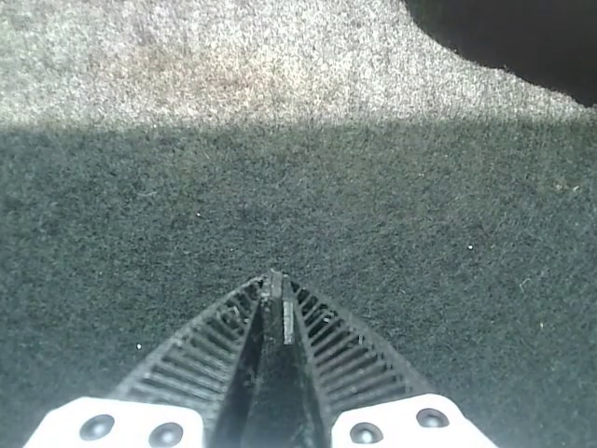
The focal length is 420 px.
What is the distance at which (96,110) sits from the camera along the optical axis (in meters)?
0.15

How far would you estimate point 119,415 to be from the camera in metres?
0.07

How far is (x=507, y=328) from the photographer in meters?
0.14

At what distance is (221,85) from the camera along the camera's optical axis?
5.98 inches

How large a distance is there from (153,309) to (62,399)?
0.140 ft

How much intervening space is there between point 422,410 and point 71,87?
0.15 meters

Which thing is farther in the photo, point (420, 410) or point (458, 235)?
point (458, 235)

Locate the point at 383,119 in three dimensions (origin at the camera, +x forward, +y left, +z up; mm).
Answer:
(147, -31, 34)

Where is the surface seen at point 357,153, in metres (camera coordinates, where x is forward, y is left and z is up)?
(0.146, -0.022, 0.022)

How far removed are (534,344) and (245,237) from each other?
0.10m

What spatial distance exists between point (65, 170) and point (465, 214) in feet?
0.46

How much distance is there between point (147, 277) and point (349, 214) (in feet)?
0.24

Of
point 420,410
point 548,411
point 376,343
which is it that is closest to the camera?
point 420,410

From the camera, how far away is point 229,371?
0.298 ft

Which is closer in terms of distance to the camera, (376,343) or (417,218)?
(376,343)

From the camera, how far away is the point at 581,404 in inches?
5.20

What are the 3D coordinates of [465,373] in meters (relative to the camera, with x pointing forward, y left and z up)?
(0.136, -0.054, -0.049)

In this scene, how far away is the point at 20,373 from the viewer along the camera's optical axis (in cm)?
14.5

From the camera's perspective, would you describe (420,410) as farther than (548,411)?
No

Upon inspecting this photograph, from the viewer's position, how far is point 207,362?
0.304ft

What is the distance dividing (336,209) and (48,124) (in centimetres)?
10.9

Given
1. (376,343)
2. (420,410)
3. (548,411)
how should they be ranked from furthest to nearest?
(548,411), (376,343), (420,410)

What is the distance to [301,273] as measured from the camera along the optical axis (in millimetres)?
143
